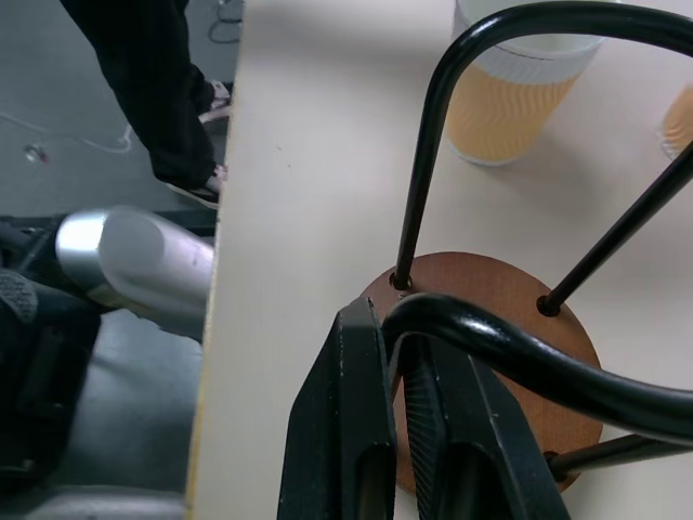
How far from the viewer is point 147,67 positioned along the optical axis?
2.765ft

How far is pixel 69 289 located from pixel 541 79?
1.179 feet

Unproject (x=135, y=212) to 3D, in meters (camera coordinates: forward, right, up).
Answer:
(0.377, -0.182, 0.042)

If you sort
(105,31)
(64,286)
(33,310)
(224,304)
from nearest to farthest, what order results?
(224,304) → (33,310) → (64,286) → (105,31)

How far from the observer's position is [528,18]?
0.077 meters

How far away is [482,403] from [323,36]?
0.310 metres

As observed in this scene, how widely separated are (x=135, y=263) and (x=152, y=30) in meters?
0.646

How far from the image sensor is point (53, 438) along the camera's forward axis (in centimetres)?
29.8

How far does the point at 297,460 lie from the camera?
61 mm

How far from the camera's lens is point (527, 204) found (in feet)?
0.801

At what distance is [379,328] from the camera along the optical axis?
0.256 feet

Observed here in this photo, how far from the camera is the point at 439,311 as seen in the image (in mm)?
66

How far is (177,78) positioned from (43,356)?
0.773m

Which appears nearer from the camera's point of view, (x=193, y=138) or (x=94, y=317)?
(x=94, y=317)

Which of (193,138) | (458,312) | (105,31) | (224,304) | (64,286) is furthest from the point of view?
(193,138)

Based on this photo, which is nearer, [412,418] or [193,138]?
[412,418]

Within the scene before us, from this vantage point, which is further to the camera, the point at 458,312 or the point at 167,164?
the point at 167,164

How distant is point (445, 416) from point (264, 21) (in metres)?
0.338

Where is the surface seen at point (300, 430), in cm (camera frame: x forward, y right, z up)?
(6.4, -0.6, -2.6)

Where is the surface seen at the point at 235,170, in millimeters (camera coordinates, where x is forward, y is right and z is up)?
(261, -64, 55)

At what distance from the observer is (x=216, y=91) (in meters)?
1.253

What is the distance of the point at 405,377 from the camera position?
82 millimetres

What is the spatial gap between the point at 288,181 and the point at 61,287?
21.8 centimetres
